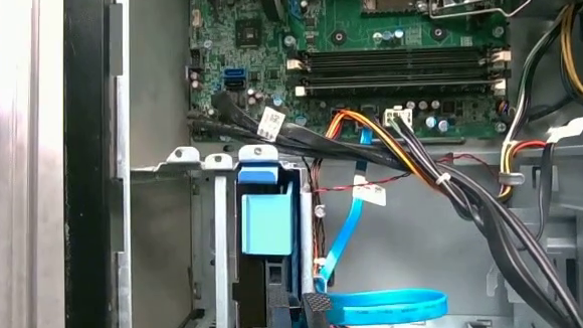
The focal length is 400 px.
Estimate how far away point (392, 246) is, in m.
0.325
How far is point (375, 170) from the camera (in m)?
0.270
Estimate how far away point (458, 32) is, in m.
0.302
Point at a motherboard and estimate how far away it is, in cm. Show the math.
Location: (326, 12)
Edges: (191, 21), (506, 27)
Span in pixels = sqrt((506 - 191)**2 + (27 - 21)**2) = 315 px
Physical span ~ 24.4 cm
Distance from the camera = focal length * physical span / span in pixels = 400 * 24.4 / 315 = 31.0 cm
